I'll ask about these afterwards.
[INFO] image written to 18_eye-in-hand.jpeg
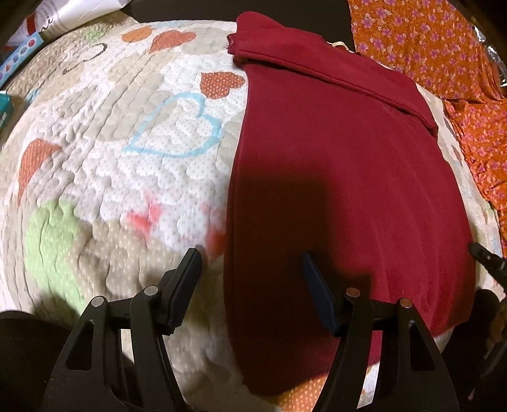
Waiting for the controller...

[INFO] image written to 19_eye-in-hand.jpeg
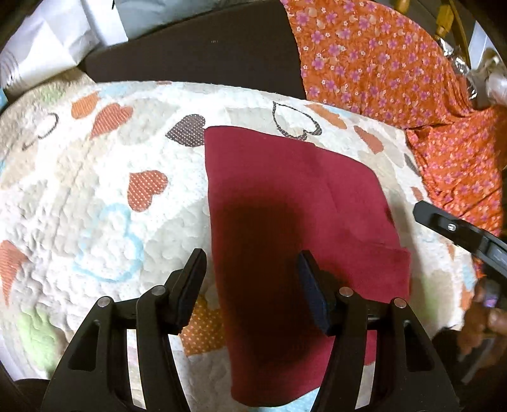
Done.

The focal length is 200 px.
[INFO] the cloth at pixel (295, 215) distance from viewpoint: 15.8 centimetres.
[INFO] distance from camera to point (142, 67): 34.3 centimetres.
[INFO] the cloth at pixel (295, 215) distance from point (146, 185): 18.0 centimetres.
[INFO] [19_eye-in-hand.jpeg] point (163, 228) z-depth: 19.4 centimetres.
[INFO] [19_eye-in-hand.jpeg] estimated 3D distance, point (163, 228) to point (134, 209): 4.6 centimetres.
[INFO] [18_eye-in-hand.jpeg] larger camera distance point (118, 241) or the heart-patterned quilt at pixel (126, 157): The heart-patterned quilt at pixel (126, 157).
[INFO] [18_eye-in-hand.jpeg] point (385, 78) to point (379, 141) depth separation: 4.6 centimetres.
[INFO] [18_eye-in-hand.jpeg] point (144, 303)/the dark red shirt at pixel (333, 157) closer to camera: Point (144, 303).
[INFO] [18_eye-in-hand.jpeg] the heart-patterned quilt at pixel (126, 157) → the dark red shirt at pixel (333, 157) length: 18.3 centimetres.
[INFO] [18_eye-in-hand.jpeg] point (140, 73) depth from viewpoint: 19.6 centimetres.
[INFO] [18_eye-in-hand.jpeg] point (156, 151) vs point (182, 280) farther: Point (156, 151).
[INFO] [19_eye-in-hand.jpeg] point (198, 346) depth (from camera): 13.8 centimetres.
